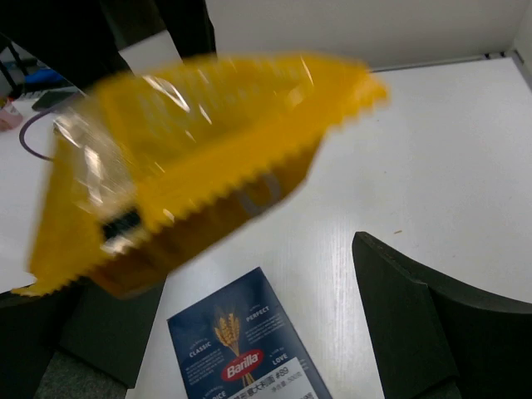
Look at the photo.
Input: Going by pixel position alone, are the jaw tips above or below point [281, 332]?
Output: above
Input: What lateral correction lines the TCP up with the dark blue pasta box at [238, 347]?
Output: 0.034 m to the left
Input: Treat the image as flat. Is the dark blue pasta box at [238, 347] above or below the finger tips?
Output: below
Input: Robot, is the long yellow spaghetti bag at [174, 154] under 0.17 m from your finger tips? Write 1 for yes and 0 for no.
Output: 1
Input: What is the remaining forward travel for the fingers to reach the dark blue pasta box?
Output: approximately 0.027 m
